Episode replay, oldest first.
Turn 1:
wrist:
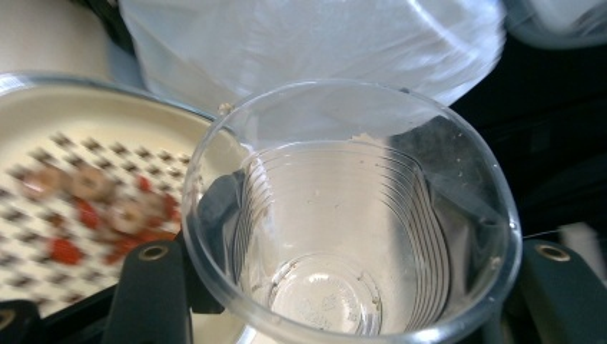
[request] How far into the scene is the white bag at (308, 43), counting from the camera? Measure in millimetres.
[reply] 156 mm
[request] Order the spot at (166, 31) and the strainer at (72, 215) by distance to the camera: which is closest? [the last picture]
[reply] the strainer at (72, 215)
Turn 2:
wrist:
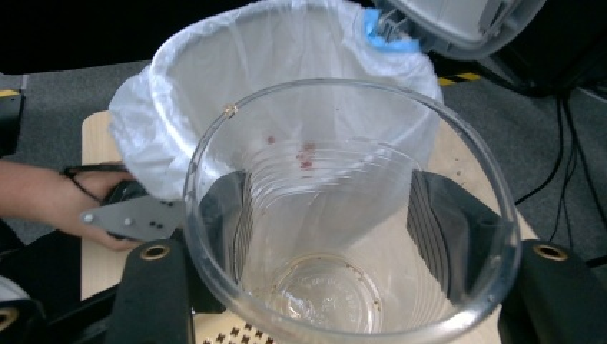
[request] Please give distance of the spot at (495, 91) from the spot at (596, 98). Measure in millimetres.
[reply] 519 mm
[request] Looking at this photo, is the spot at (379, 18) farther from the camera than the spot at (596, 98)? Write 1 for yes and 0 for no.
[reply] 0
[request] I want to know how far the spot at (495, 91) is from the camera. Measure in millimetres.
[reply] 1528 mm
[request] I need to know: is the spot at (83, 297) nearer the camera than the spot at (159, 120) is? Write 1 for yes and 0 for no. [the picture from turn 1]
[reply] 1
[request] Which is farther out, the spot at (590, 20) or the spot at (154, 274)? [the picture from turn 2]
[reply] the spot at (590, 20)
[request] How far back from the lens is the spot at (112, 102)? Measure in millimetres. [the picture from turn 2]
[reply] 247 mm
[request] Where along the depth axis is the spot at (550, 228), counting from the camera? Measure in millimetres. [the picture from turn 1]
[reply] 1511 mm
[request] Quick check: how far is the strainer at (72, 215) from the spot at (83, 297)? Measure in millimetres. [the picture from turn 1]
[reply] 39 mm
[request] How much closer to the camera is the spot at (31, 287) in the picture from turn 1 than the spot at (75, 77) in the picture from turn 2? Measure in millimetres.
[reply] 1256 mm
